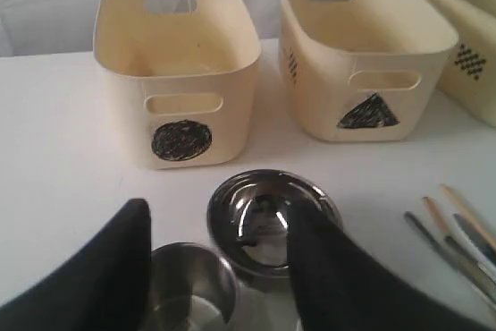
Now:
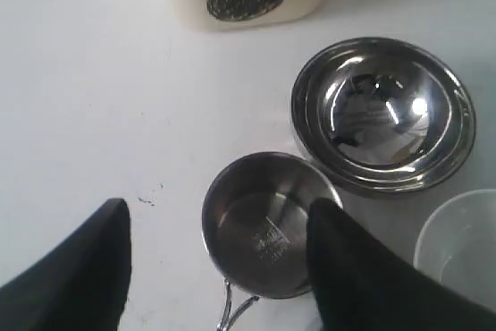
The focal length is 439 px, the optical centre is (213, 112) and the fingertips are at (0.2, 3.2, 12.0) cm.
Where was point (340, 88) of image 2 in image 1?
[246, 206]
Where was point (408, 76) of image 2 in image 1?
[291, 195]
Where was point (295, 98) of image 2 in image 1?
[210, 210]
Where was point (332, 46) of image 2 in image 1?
[239, 175]
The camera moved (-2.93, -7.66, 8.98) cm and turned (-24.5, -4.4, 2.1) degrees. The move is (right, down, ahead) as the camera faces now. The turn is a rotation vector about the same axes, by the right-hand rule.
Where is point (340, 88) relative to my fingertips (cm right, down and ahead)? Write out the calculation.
Same point in image 1: (246, 206)
Lens distortion: small
Without the rotation = (246, 206) rotated by (24.5, 4.4, -2.1) degrees = (281, 13)
Disparity in y = 13 - 88 = -75 px
Pixels from centre = 13 - 112 = -99 px
Depth = (focal length · move down - pixels from centre · move ahead) / disparity = (439 · (-7.66) - (-99) · 8.98) / (-75) = (-3362.74 - (-889.02)) / (-75) = -2473.72 / (-75) = 33.0 cm
Right of the camera = (x - centre x) · depth / focal length = (340 - 213) · 33.0 / 439 = 9.5 cm
Down from the camera = (y - centre y) · depth / focal length = (88 - 112) · 33.0 / 439 = -1.8 cm
Offset = (right, down, depth) - fingertips = (9.5, -1.8, 33.0) - (0.2, 3.2, 12.0) = (9.3, -5.0, 21.0) cm
Between the fingers? no
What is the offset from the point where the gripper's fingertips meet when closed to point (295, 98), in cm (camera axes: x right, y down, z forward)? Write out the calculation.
Same point in image 1: (210, 210)
Lens distortion: small
Without the rotation = (210, 210) rotated by (24.5, 4.4, -2.1) degrees = (244, 19)
Disparity in y = 19 - 98 = -79 px
Pixels from centre = 19 - 112 = -93 px
Depth = (focal length · move down - pixels from centre · move ahead) / disparity = (439 · (-7.66) - (-93) · 8.98) / (-79) = (-3362.74 - (-835.14)) / (-79) = -2527.6 / (-79) = 32.0 cm
Right of the camera = (x - centre x) · depth / focal length = (295 - 213) · 32.0 / 439 = 6.0 cm
Down from the camera = (y - centre y) · depth / focal length = (98 - 112) · 32.0 / 439 = -1.0 cm
Offset = (right, down, depth) - fingertips = (6.0, -1.0, 32.0) - (0.2, 3.2, 12.0) = (5.8, -4.2, 20.0) cm
Between the fingers? no
